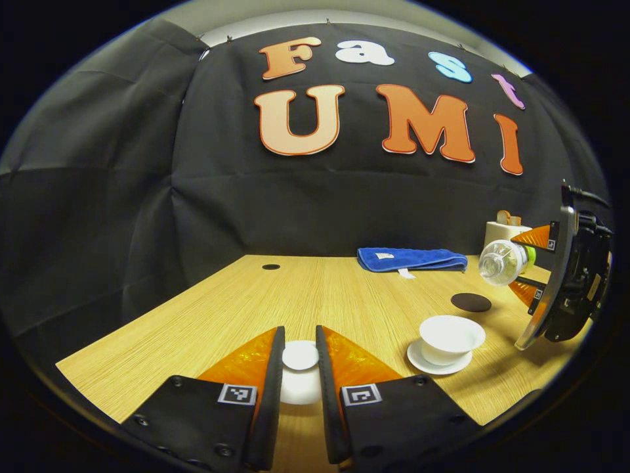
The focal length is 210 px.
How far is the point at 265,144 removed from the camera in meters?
0.633

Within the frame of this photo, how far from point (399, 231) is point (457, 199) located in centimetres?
25.7

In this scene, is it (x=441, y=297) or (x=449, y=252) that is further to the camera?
(x=449, y=252)

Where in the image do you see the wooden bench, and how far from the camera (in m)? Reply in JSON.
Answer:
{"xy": [245, 295], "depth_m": 0.412}

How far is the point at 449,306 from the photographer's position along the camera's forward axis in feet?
1.131

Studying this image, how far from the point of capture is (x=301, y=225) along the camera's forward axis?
71.7 centimetres

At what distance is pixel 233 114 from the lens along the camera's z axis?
1.977 feet

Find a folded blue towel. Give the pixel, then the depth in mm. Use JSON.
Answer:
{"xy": [412, 259], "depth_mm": 607}

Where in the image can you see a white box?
(504, 233)

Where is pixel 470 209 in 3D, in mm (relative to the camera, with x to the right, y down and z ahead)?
(551, -111, 588)

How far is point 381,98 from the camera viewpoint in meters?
0.553

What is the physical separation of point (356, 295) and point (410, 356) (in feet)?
0.777

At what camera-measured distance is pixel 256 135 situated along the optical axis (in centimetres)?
62.6

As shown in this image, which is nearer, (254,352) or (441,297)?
(254,352)

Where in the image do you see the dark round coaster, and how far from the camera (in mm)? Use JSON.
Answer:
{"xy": [471, 302], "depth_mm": 337}

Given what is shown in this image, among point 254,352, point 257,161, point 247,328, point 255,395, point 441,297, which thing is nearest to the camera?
point 255,395

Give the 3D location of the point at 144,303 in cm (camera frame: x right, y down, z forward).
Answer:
(-50.9, 22.9, 44.9)

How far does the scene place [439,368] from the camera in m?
0.164

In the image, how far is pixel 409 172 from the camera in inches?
24.19

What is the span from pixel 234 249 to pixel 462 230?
2.763ft

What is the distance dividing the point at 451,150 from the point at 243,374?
80.6cm

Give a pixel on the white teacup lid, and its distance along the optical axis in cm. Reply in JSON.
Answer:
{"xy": [300, 371], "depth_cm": 9.1}
